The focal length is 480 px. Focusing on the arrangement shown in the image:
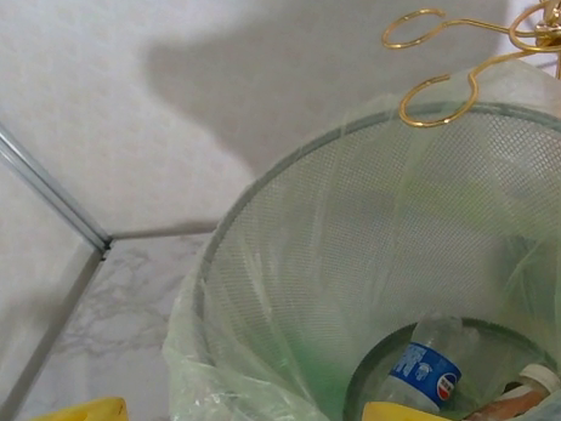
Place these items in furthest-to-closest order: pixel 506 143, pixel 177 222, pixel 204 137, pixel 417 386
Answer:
1. pixel 177 222
2. pixel 204 137
3. pixel 417 386
4. pixel 506 143

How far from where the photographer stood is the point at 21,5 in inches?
23.50

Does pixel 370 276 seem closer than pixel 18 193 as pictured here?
Yes

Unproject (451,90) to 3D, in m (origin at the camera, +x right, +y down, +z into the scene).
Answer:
(0.116, -0.082, 0.343)

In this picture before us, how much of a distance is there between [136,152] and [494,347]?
1.876 ft

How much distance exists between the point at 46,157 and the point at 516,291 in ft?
2.51

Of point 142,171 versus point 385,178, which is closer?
point 385,178

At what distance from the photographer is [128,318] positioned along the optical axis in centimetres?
77.2

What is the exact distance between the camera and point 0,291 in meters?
0.79

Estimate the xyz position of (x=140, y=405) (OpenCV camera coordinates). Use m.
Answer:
(-0.195, 0.272, 0.635)

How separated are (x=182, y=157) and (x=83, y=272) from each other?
1.303 feet

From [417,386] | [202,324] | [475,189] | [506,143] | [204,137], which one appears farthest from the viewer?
[204,137]

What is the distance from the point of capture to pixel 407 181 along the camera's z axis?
1.273 feet

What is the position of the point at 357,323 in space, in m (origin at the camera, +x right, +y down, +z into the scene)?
(0.080, 0.119, 0.503)

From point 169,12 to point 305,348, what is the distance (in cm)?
40.6

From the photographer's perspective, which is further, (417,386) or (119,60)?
(119,60)

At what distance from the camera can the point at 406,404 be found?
1.470ft

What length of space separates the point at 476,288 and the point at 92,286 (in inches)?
26.73

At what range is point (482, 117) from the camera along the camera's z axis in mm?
335

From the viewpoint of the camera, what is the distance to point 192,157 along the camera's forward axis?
2.417 ft

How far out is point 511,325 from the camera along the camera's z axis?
0.49 m

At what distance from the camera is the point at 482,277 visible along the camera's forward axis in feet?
1.52

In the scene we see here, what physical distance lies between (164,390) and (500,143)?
51.9cm
